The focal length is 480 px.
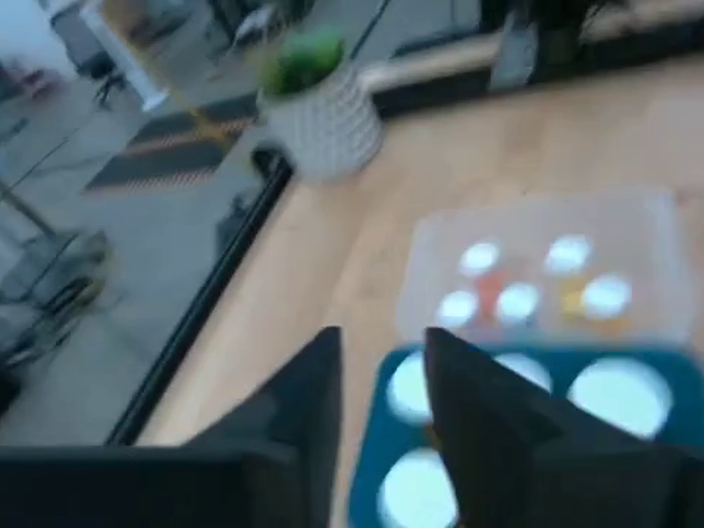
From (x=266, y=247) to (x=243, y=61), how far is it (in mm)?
4054

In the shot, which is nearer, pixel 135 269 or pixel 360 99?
pixel 360 99

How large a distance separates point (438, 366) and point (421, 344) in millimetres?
240

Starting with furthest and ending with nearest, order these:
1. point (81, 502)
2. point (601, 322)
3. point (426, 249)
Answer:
1. point (426, 249)
2. point (601, 322)
3. point (81, 502)

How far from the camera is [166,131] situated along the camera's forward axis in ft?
12.198

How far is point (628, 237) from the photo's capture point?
352 mm

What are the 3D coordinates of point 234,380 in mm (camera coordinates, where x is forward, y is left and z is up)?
(467, 116, -115)

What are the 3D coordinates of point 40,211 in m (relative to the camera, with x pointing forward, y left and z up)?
(3.712, 2.485, 0.422)

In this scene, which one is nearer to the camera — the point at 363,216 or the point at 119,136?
the point at 363,216

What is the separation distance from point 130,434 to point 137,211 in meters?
2.799

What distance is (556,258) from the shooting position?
0.335 meters

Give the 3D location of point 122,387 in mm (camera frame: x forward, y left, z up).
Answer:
(1888, 926, -499)

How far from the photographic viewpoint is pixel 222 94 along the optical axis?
3789 mm

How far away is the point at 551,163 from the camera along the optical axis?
497 millimetres

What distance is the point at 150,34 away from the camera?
5544mm

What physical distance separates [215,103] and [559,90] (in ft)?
11.701

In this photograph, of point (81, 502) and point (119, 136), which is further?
point (119, 136)

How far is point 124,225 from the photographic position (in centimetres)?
288.6

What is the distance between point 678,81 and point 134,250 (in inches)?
103.27

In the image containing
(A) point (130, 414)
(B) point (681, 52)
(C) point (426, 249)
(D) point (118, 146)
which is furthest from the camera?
(D) point (118, 146)

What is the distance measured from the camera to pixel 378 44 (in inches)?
124.77

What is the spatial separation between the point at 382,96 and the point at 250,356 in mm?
444

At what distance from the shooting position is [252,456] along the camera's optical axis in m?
0.040
